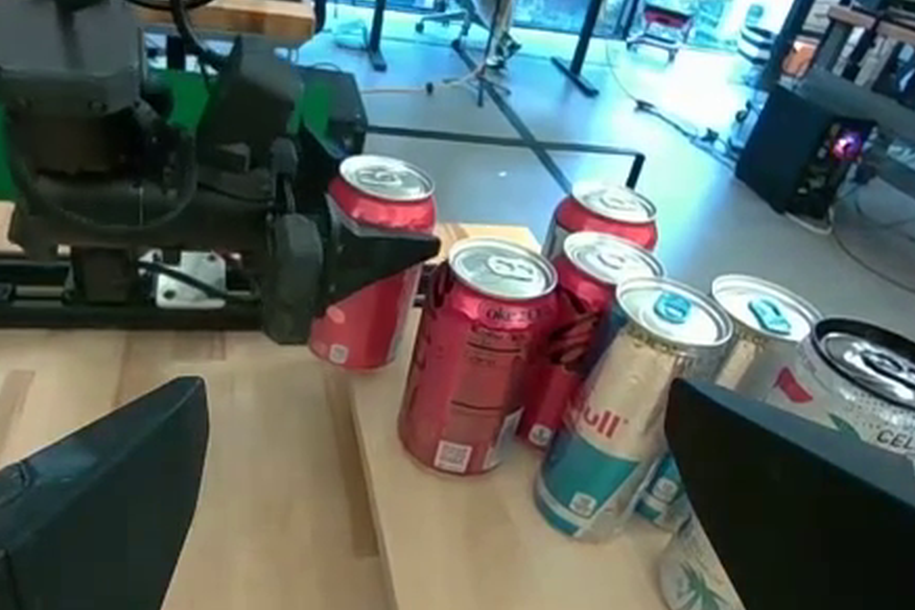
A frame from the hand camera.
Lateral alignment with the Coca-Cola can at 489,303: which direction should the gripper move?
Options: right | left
right

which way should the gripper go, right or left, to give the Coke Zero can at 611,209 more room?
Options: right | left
left

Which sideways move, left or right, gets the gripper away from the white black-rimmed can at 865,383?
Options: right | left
left

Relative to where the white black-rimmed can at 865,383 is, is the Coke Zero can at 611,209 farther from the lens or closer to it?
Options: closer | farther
farther

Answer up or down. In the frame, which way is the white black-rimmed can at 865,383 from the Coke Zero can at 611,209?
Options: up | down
down

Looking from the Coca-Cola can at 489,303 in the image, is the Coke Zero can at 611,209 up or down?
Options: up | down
up

